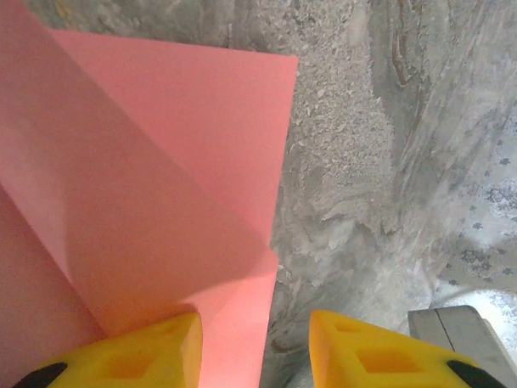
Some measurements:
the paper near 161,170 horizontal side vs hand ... left
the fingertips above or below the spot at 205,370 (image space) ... above
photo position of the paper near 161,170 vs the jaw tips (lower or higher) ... higher
